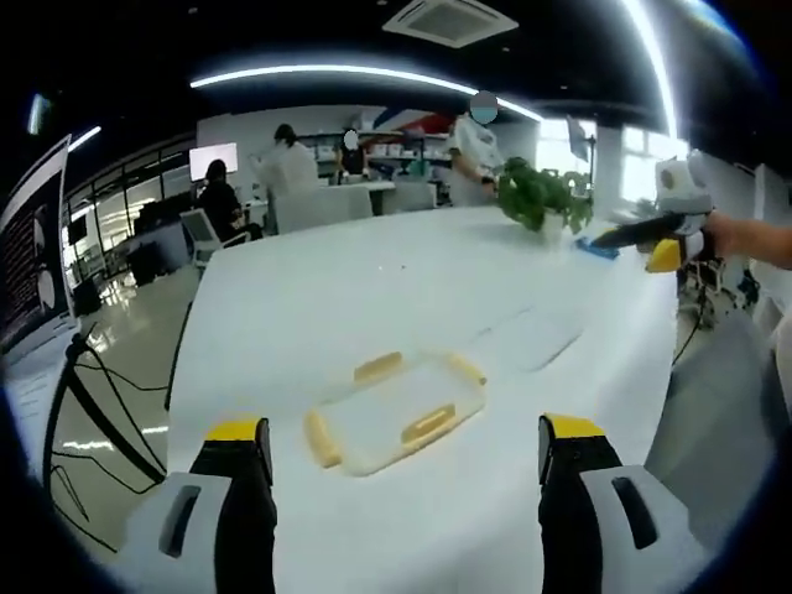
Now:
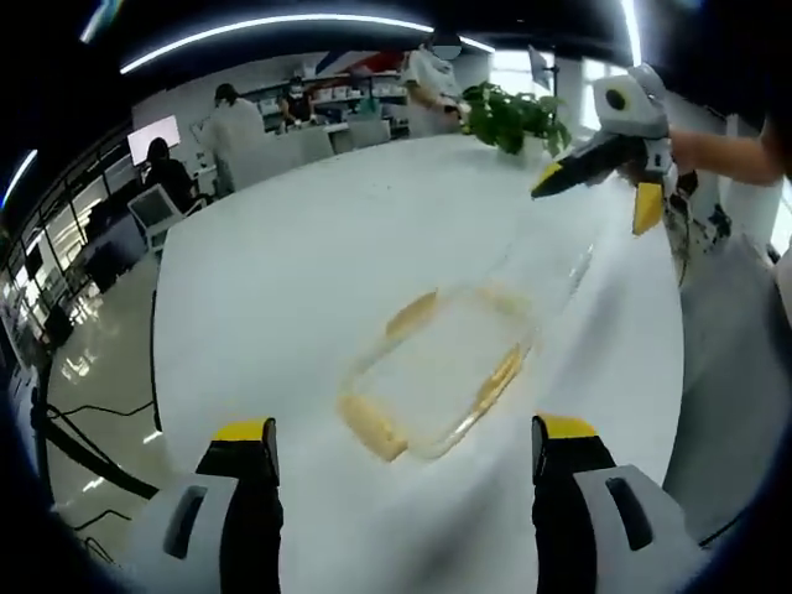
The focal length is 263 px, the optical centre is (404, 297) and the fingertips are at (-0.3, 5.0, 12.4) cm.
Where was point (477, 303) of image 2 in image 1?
[443, 368]
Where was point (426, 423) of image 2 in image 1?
[361, 449]
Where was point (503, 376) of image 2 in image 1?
[430, 428]
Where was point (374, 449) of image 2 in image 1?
[318, 457]
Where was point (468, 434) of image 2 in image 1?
[392, 466]
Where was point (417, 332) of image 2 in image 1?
[383, 382]
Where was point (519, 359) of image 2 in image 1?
[453, 418]
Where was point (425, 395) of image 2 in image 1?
[369, 429]
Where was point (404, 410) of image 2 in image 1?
[348, 436]
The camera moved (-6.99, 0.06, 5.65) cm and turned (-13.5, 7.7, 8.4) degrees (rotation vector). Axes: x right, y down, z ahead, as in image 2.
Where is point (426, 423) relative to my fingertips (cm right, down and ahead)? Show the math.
Same point in image 1: (361, 449)
Lens distortion: large, but it mostly cancels out here
Without the rotation = (361, 449) rotated by (13.5, -7.7, -8.4) degrees = (347, 384)
Shift in x = 347 - 426 = -79 px
Pixels from centre = 347 - 404 = -57 px
Depth = (focal length * move right - pixels from centre * move ahead) / shift = (263 * (-6.99) - (-57) * 5.65) / (-79) = (-1838.37 - (-322.05)) / (-79) = -1516.32 / (-79) = 19.2 cm
Right of the camera: about 1.8 cm
Down from the camera: about 10.1 cm
From the fingertips = (right, down, depth) - fingertips = (1.8, 10.1, 19.2) - (-0.3, 5.0, 12.4) = (2.1, 5.1, 6.8) cm
Would closing now pinch that exact spot? no
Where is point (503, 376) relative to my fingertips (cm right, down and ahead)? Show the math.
Same point in image 1: (430, 428)
Lens distortion: small
Without the rotation = (430, 428) rotated by (13.5, -7.7, -8.4) degrees = (407, 355)
Shift in x = 407 - 503 = -96 px
Pixels from centre = 407 - 404 = 3 px
Depth = (focal length * move right - pixels from centre * move ahead) / shift = (263 * (-6.99) - 3 * 5.65) / (-96) = (-1838.37 - 16.95) / (-96) = -1855.32 / (-96) = 19.3 cm
Right of the camera: about 7.9 cm
Down from the camera: about 6.4 cm
From the fingertips = (right, down, depth) - fingertips = (7.9, 6.4, 19.3) - (-0.3, 5.0, 12.4) = (8.2, 1.4, 6.9) cm
Would closing now pinch that exact spot? no
